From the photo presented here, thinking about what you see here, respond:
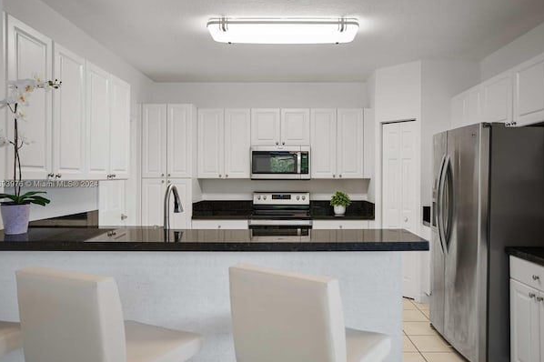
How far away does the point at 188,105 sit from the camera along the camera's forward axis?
4.83 meters

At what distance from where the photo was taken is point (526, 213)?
2.71 meters

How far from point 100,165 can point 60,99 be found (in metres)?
0.59

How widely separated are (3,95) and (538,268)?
2944 millimetres

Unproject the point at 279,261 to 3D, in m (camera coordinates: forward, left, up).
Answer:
(1.86, -0.03, -0.36)

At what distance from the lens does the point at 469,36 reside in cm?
362

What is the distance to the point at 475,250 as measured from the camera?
2.77 m

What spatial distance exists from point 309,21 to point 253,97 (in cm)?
219

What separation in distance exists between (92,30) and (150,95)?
177cm

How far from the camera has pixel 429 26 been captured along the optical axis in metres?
3.39

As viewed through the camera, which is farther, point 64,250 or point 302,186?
point 302,186

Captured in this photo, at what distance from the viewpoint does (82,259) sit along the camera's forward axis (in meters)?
1.87

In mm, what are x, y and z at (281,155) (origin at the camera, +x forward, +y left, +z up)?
(4940, -112, 292)

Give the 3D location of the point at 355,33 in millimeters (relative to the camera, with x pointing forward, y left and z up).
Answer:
(3262, -641, 1138)

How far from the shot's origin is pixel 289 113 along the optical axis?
5.00m

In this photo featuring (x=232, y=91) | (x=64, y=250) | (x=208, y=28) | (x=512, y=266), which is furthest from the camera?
(x=232, y=91)

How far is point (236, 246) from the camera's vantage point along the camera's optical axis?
1745 millimetres

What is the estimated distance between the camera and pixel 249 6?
118 inches

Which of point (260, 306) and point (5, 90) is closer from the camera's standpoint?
point (260, 306)

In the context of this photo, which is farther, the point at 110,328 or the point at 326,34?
the point at 326,34

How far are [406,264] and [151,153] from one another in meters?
3.05

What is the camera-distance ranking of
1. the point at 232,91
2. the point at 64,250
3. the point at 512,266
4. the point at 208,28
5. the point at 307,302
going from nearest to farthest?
the point at 307,302
the point at 64,250
the point at 512,266
the point at 208,28
the point at 232,91

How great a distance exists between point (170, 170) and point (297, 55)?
191 centimetres
